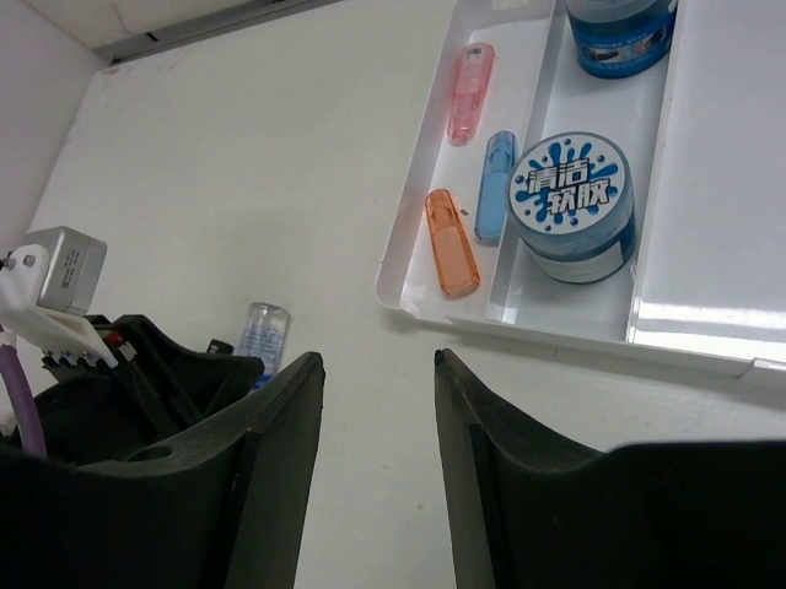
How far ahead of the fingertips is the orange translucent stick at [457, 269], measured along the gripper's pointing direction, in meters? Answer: 0.148 meters ahead.
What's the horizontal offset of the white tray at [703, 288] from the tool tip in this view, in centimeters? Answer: It comes to 17.9 centimeters right.
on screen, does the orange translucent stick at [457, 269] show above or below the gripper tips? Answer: In the 2D image, the orange translucent stick at [457, 269] is above the gripper tips.
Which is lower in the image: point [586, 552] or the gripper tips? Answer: Point [586, 552] is lower in the image.
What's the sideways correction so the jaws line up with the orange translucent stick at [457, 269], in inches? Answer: 1.9 inches right, approximately.
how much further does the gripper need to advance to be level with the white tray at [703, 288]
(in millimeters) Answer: 96 millimeters in the pointing direction.
